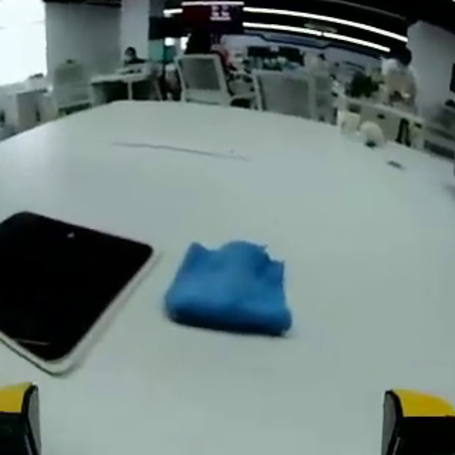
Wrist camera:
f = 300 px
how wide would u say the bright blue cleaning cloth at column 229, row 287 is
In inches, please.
The bright blue cleaning cloth at column 229, row 287: about 3.7 in.
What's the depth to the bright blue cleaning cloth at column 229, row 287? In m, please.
0.235 m or so.
